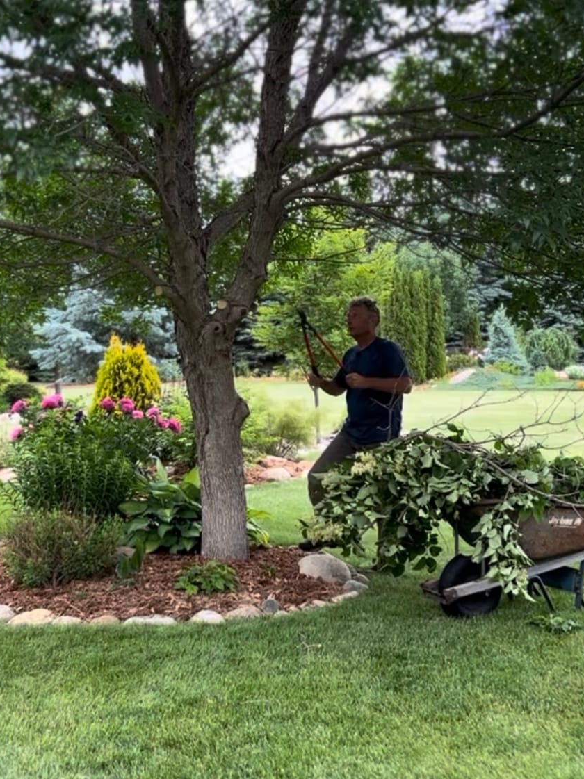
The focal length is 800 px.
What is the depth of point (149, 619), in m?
4.04
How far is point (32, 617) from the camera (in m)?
4.10
